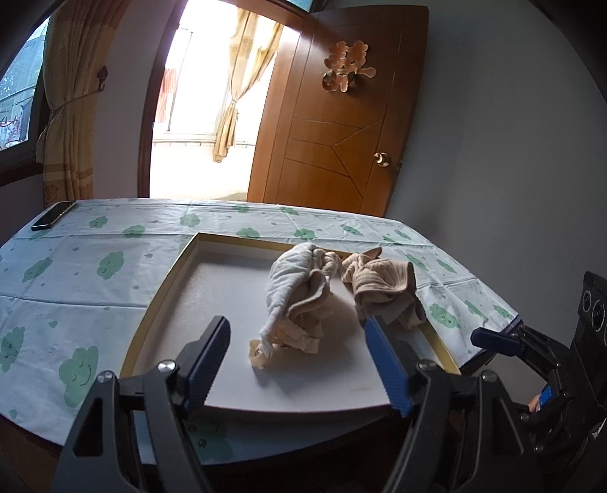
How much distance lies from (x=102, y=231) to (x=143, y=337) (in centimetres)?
28.2

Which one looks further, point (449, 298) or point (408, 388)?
point (449, 298)

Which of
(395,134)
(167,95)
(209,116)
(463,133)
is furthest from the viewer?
(209,116)

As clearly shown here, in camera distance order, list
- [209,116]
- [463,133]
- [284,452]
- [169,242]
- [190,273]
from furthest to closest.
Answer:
[209,116] → [463,133] → [169,242] → [190,273] → [284,452]

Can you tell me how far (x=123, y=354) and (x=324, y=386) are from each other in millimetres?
179

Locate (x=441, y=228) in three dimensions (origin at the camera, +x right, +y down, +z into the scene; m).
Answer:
(0.580, -0.124, 0.794)

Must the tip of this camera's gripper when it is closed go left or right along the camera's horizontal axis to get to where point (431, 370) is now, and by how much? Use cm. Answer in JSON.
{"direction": "right", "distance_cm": 4.7}

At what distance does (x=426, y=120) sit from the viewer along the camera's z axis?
2.350 ft

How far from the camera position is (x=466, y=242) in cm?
72.2

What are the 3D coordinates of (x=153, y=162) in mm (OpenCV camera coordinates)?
(-1505, -1017, 1942)

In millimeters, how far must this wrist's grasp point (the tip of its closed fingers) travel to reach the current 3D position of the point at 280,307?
68

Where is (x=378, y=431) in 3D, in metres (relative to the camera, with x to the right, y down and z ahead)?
(0.070, 0.146, 0.146)

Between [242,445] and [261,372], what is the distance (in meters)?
0.07

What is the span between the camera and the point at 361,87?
80.3 cm

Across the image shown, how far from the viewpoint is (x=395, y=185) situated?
901 mm

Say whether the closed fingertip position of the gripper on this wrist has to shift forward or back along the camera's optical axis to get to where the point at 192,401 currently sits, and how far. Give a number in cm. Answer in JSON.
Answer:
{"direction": "back", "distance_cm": 6.9}

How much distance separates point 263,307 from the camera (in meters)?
0.25

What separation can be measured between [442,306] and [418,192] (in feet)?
2.22

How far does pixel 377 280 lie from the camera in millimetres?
258

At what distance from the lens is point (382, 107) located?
782 mm

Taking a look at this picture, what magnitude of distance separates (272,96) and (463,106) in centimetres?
110.2

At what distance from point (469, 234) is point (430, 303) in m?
0.61

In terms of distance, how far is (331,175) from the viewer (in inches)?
41.53

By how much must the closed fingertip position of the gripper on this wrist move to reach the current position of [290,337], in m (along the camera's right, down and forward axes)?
(-0.005, 0.035, 0.067)

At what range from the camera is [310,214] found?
0.60 metres

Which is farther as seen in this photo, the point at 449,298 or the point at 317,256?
the point at 449,298

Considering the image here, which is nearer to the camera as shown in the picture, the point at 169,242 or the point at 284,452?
the point at 284,452
